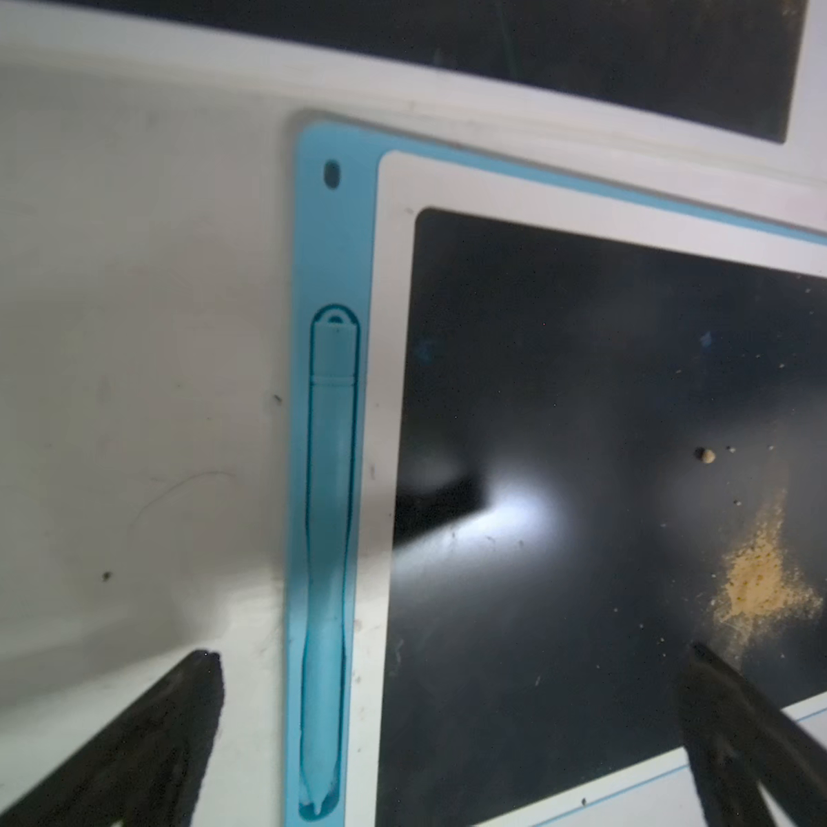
the tablet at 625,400 vert. offset from the gripper axis, wrist cam = up: 29 millimeters
forward reach from fingertips to the tablet = 59 millimeters
remaining stroke from the fingertips to the blue stylus = 35 millimeters
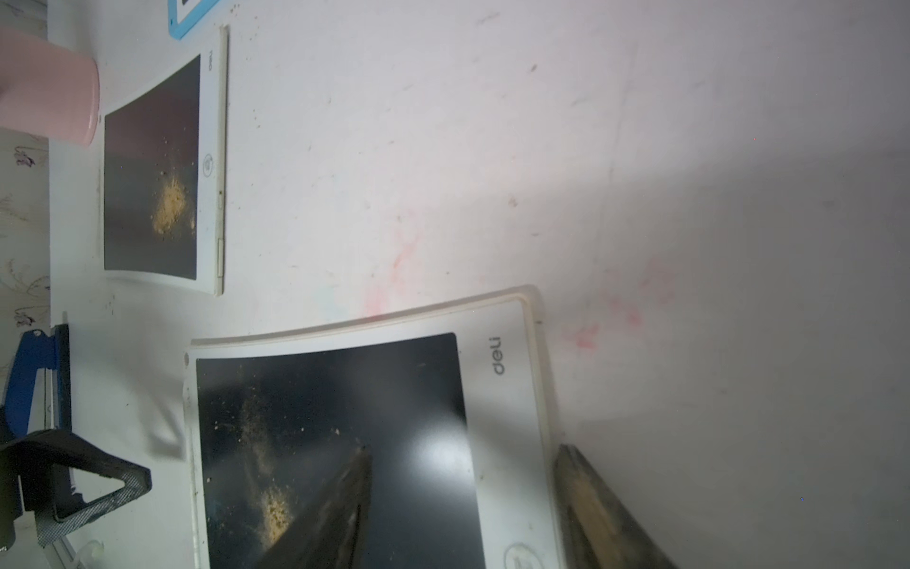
the tablet at 162,172 vert. offset from the gripper axis, wrist cam = up: 53 millimeters
forward reach from fingertips to the tablet at 162,172 = 169 millimeters
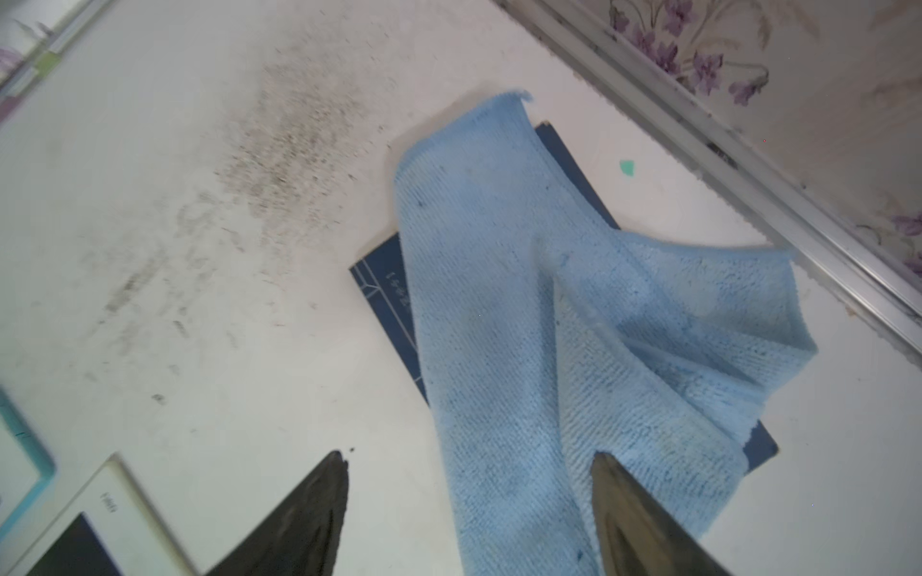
the dark blue booklet vert. offset from the gripper axis, wrist cam = up: 14 millimeters
forward reach from fingertips to the light blue cloth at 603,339 = 56 millimeters
